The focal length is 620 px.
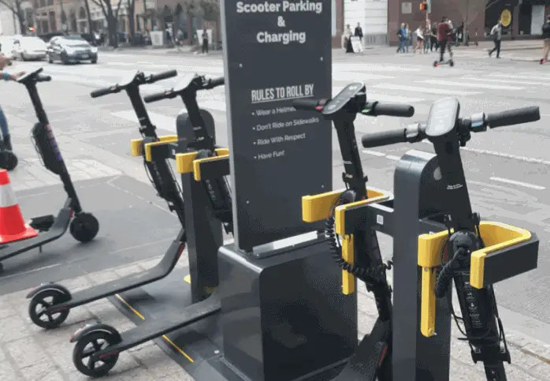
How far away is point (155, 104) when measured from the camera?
15727mm

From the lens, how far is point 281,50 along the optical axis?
10.6 feet

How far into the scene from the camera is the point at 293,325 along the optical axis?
133 inches

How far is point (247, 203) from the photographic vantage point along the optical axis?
129 inches

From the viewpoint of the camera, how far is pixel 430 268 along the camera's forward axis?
7.59 feet

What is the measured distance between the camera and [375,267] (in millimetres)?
2740

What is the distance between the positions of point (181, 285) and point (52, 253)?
1.66 m

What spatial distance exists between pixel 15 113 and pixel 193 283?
13439mm

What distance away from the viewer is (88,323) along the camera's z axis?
399cm

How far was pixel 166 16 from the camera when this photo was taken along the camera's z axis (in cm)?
6134

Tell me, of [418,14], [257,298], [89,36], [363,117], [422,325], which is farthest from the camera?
[89,36]

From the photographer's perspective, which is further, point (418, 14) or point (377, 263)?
point (418, 14)

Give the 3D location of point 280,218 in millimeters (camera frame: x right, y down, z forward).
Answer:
(33, 156, 3432)

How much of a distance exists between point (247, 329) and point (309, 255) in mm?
522

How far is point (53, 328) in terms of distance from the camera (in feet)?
14.1

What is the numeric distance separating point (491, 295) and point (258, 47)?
164cm

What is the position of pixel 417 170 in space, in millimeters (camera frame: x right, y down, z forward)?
(537, -74, 2354)

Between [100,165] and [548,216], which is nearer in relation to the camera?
[548,216]

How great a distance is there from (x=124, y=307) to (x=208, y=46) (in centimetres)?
4122

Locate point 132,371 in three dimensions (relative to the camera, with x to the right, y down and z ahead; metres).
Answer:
(-0.85, 1.08, 3.73)

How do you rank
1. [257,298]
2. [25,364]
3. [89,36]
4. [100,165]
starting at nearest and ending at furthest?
1. [257,298]
2. [25,364]
3. [100,165]
4. [89,36]

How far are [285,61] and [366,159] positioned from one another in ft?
19.8
